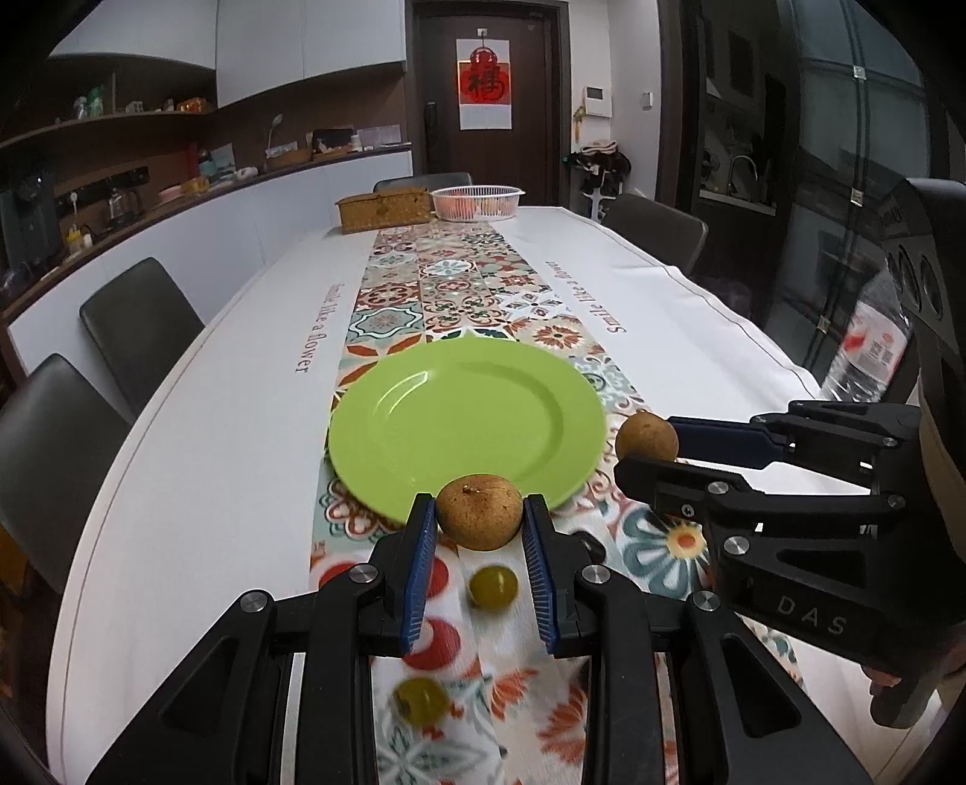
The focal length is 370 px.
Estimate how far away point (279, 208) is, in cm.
150.7
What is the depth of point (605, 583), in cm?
7.5
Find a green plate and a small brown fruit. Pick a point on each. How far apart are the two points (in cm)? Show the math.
Green plate: at (438, 412), depth ≈ 31.1 cm
Small brown fruit: at (481, 508), depth ≈ 10.9 cm
Gap across the image ≈ 4.4 cm
Depth gap = 31.1 - 10.9 = 20.2 cm
Distance = √(gap across the image² + depth gap²) = √(4.4² + 20.2²) = 20.7 cm
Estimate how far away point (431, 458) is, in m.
0.27
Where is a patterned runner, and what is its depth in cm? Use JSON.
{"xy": [434, 282], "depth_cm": 55.6}
